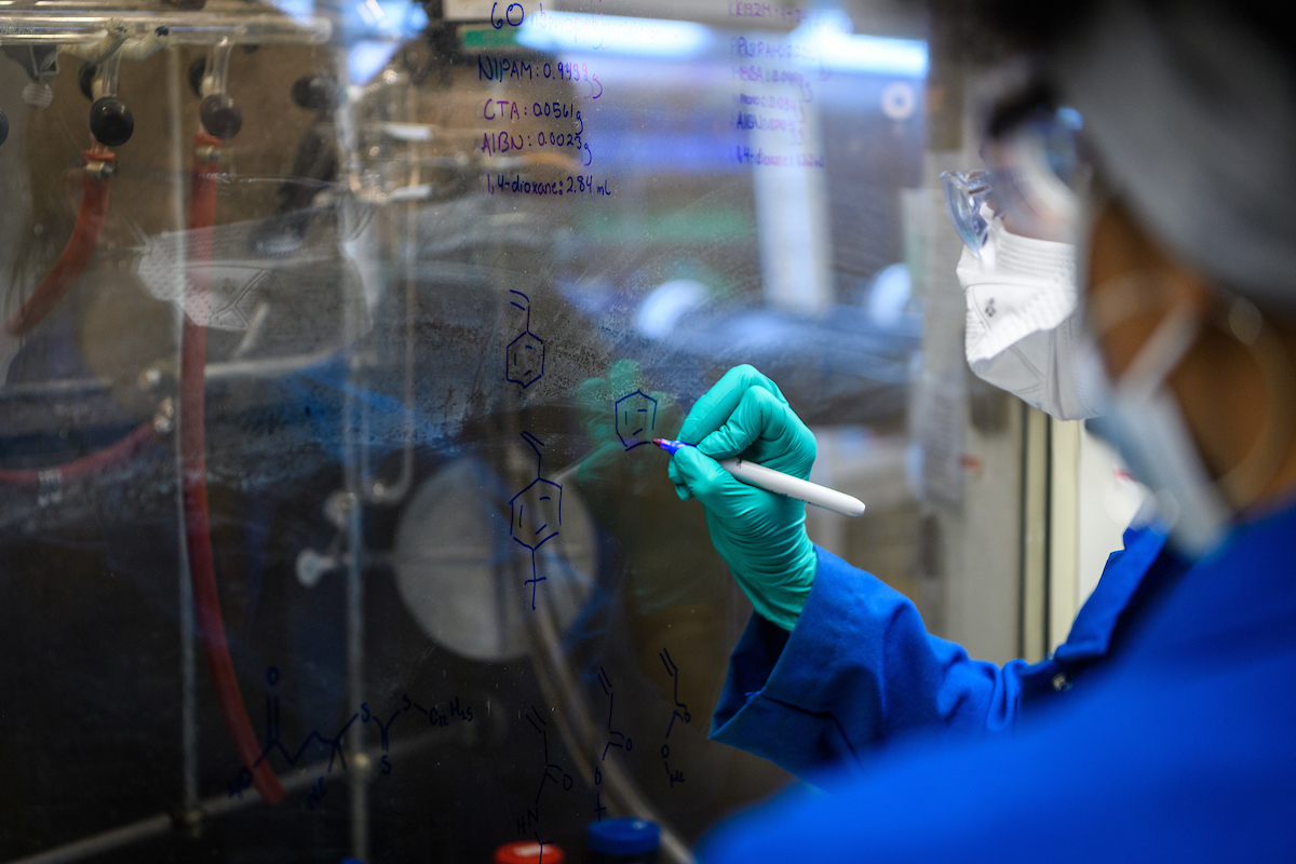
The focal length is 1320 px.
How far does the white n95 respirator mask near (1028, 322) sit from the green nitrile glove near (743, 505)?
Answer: About 21.1 cm.
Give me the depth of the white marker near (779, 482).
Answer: About 76.9 cm.
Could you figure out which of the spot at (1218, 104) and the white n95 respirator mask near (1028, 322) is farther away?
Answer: The white n95 respirator mask near (1028, 322).
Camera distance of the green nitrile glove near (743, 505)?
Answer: About 77.2 cm.
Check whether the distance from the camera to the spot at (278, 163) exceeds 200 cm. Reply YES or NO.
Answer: NO.
